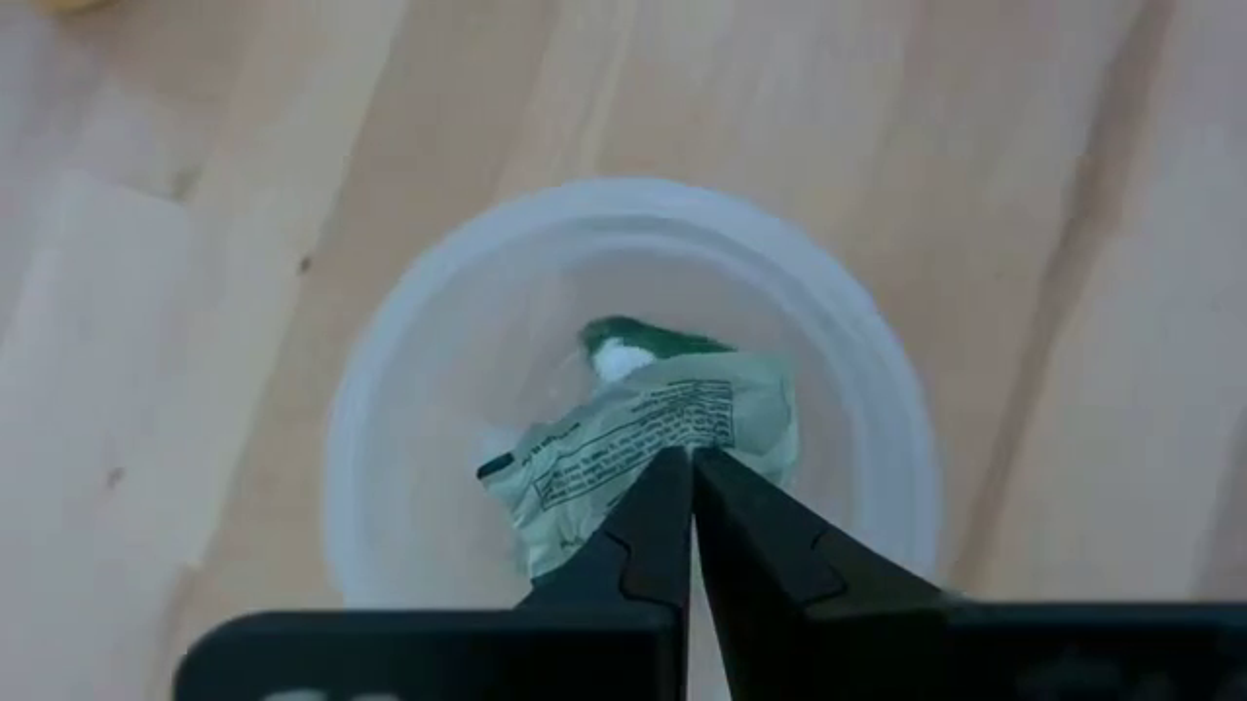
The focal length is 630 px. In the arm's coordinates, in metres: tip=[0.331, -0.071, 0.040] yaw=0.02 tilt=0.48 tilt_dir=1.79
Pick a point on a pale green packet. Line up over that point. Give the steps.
Pale green packet: pixel (708, 400)
Spot straight below the gripper: (690, 456)
Gap right in the picture ≈ 0.003 m
Gap up in the picture ≈ 0.012 m
Picture right, in the arm's axes = (cos(yaw), sin(yaw)) = (cos(0.02), sin(0.02)) = (1.000, 0.020)
Picture up, in the arm's axes = (-sin(yaw), cos(yaw)) = (-0.020, 1.000)
Move = gap right · picture right + gap up · picture up = 0.003 · (1.000, 0.020) + 0.012 · (-0.020, 1.000) = (0.003, 0.012) m
Goal = tip + move = (0.331, -0.071) + (0.003, 0.012) = (0.334, -0.059) m
Length of the move = √(0.003² + 0.012²) = 0.012 m
Lined up before moving (within 0.02 m)? 0.012 < 0.02, so yes
